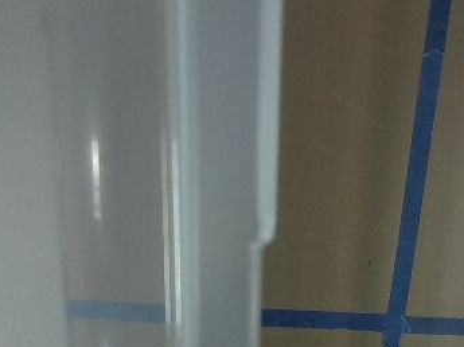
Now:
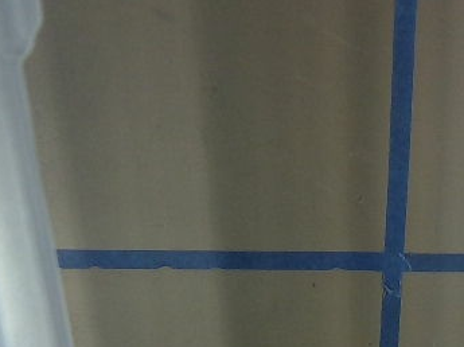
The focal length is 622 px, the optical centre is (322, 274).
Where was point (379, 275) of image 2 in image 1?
[380, 335]
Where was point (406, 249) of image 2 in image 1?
[407, 312]
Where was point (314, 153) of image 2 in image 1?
[329, 220]
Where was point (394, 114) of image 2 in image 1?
[408, 188]
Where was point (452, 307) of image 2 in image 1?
out of view
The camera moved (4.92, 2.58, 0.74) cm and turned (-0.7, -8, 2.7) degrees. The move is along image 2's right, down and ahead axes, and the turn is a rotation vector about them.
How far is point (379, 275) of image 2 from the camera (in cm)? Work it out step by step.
In image 1: (380, 335)
Lens distortion: small
With the camera's turn undone = (380, 335) rotated by (0.7, 8, -2.7) degrees = (472, 324)
Shift in x = 472 − 379 = 93 px
Pixels from centre = 472 − 322 = 150 px
Depth = (focal length × move right − pixels from centre × move ahead) ÷ shift = (622 × 4.92 − 150 × 0.74) ÷ 93 = (3060.24 − 111) ÷ 93 = 2949.24 ÷ 93 = 31.7 cm
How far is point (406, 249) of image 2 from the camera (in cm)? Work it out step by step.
In image 1: (407, 312)
Lens distortion: small
With the camera's turn undone = (407, 312) rotated by (0.7, 8, -2.7) degrees = (499, 299)
Shift in x = 499 − 406 = 93 px
Pixels from centre = 499 − 322 = 177 px
Depth = (focal length × move right − pixels from centre × move ahead) ÷ shift = (622 × 4.92 − 177 × 0.74) ÷ 93 = (3060.24 − 130.98) ÷ 93 = 2929.26 ÷ 93 = 31.5 cm
